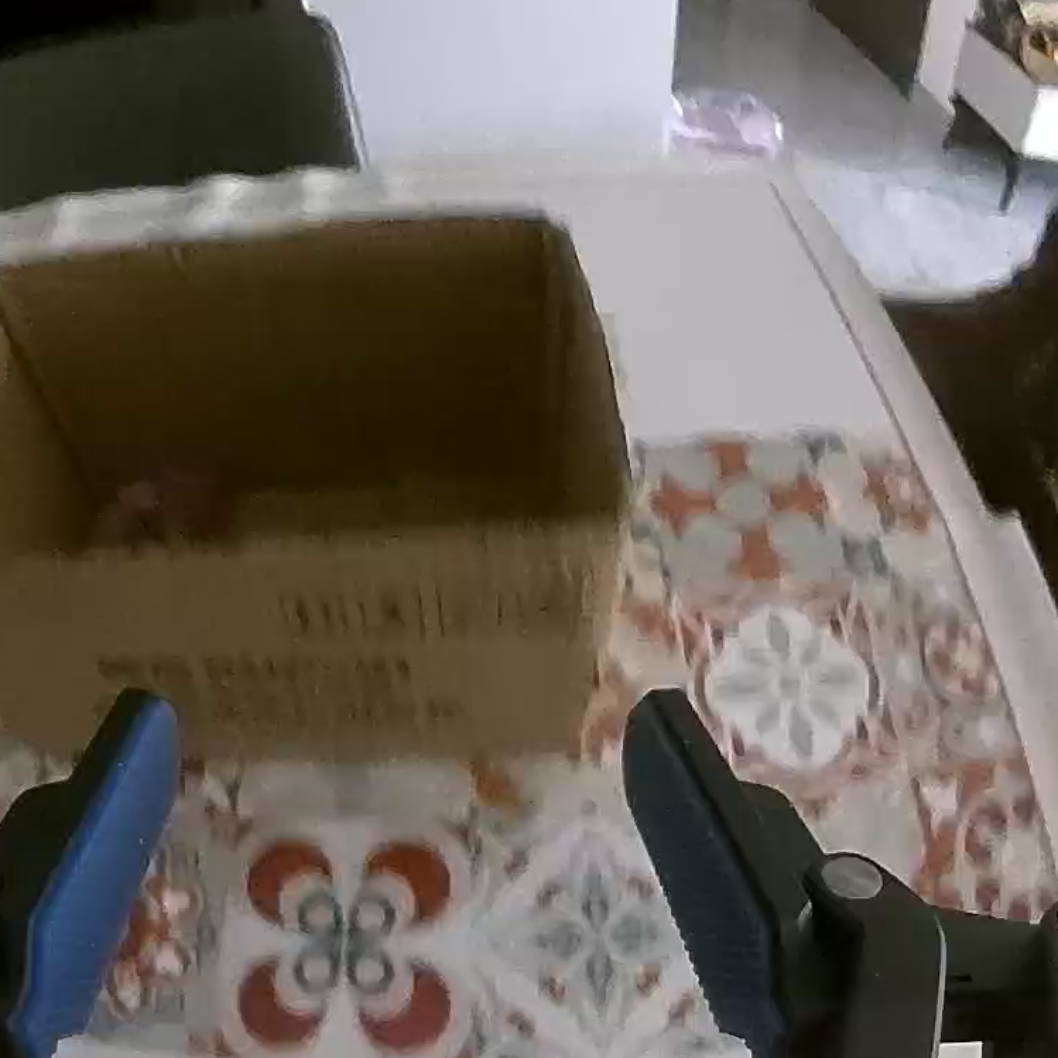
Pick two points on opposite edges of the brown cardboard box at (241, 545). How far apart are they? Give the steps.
True size ≈ 19.1 cm
Edges: (233, 239), (248, 754)
Apparent size = √((248 - 233)² + (754 - 239)²) = 515 px
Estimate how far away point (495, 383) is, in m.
0.36
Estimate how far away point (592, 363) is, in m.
0.26
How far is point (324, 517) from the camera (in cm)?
39.9
